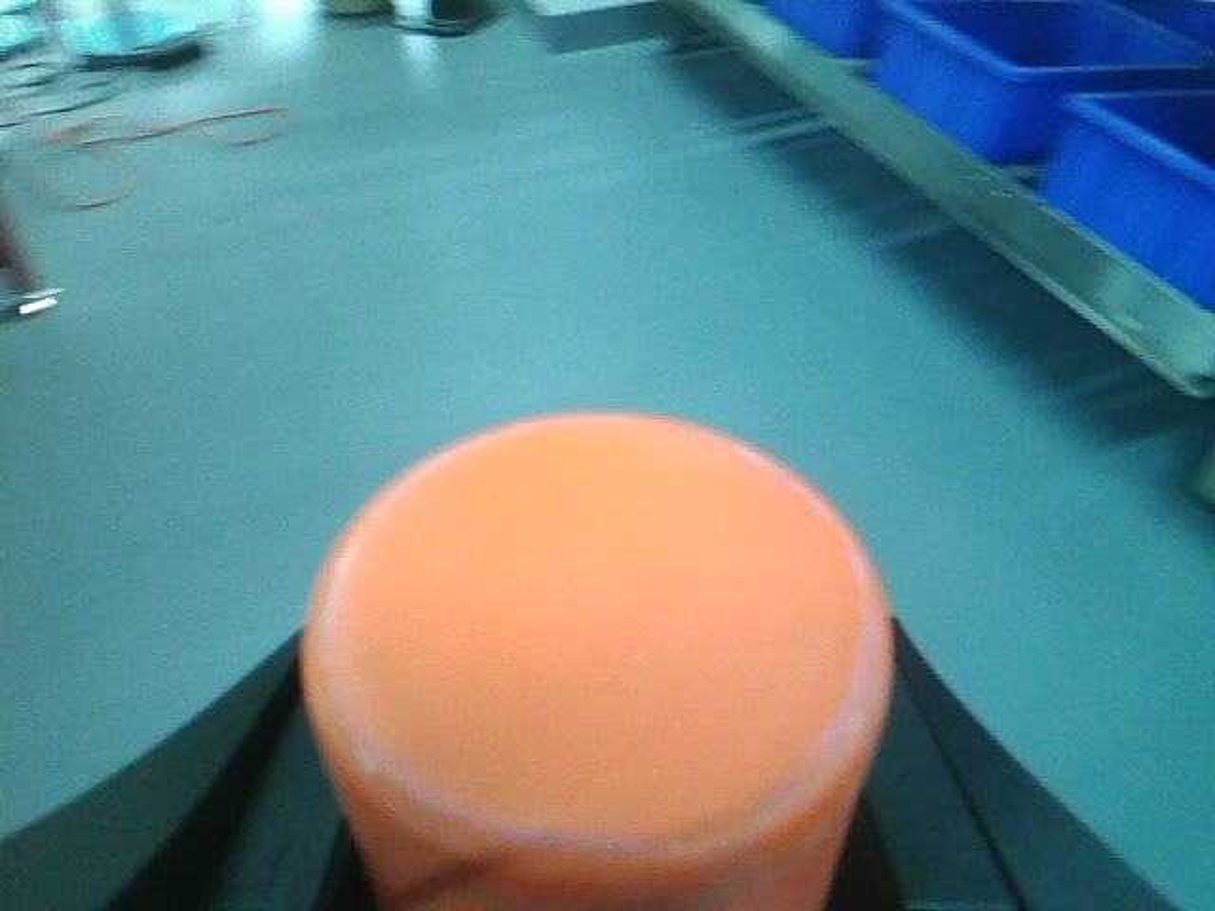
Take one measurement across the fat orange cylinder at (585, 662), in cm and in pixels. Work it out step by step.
Actual size ≈ 4.9 cm
Edge pixels: (302, 662), (893, 662)
Size in the image = 893 − 302 = 591 px
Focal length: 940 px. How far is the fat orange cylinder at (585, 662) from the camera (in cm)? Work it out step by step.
Depth = focal length × actual size ÷ size in the image = 940 × 4.9 ÷ 591 = 7.8 cm
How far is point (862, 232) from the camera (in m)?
2.142
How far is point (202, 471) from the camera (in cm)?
152.6
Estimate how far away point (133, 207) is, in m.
2.187
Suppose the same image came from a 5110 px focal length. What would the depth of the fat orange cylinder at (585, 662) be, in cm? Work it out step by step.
Depth = focal length × actual size ÷ size in the image = 5110 × 4.9 ÷ 591 = 42.4 cm
